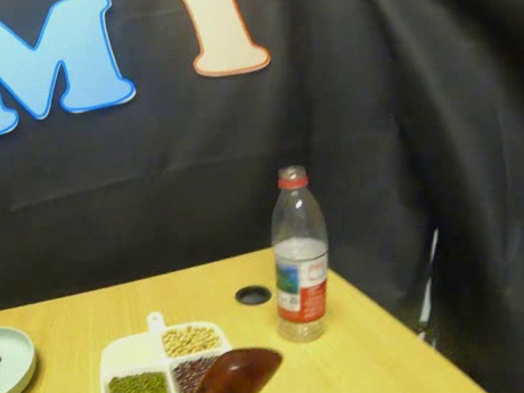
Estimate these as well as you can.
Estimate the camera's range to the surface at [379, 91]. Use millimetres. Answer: 745
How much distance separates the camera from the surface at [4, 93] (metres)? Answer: 0.547
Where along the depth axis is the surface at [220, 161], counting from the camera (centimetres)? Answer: 73.1
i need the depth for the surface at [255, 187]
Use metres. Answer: 0.767
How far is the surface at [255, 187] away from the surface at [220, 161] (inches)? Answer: 3.8
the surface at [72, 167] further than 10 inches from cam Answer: yes
